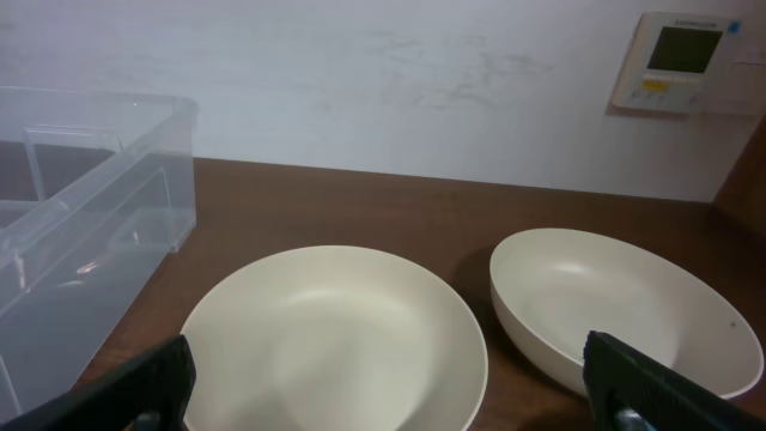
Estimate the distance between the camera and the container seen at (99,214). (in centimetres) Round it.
The camera is 25 cm from the container seen at (99,214).
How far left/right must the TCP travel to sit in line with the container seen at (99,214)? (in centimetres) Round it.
It's 18 cm left.
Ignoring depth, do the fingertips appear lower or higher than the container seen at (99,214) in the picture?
The fingertips are lower in the picture.
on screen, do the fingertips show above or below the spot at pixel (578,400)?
In the 2D image, the fingertips are above the spot at pixel (578,400).
